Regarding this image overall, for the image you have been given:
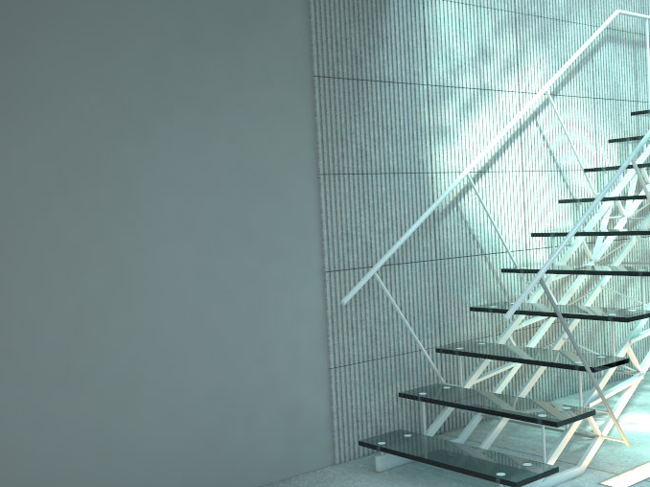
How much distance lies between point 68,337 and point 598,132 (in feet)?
10.4

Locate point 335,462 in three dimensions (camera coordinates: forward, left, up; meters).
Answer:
(3.56, -0.04, -0.92)

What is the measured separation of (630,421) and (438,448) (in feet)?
3.83

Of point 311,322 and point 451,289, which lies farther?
point 451,289

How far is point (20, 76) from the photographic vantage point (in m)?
2.79

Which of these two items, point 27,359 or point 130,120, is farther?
point 130,120

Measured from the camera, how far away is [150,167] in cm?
307

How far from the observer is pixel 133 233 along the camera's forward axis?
302cm

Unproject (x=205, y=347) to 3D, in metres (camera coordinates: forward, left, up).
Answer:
(3.19, 0.44, -0.39)

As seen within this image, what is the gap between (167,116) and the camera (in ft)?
10.2

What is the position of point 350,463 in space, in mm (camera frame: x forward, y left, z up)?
(3557, -107, -921)

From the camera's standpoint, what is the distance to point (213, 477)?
321cm

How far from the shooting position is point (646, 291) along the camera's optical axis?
5005mm

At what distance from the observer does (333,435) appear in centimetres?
356

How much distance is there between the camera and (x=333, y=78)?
357cm

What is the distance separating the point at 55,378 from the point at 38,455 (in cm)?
25

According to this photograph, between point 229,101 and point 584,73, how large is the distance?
230cm

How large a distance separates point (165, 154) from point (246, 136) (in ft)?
1.18

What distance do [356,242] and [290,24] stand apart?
0.94m

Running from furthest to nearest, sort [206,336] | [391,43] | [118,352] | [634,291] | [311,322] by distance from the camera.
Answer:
1. [634,291]
2. [391,43]
3. [311,322]
4. [206,336]
5. [118,352]

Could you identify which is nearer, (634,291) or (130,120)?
(130,120)

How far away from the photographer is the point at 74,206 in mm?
2894

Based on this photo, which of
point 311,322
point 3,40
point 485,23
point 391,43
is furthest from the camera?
point 485,23
